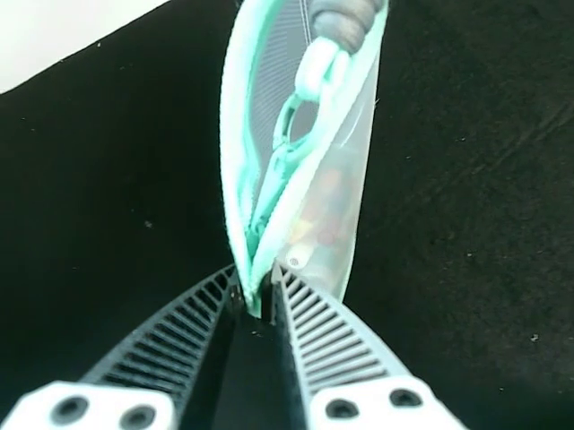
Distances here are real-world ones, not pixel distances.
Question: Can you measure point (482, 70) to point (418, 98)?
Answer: 4.5 cm

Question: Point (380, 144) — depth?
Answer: 27.3 cm

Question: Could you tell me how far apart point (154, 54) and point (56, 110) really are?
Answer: 8.1 cm

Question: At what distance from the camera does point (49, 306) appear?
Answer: 28.3 cm

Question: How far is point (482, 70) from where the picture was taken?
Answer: 27.0 cm

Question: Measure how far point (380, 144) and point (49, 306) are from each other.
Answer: 25.2 cm

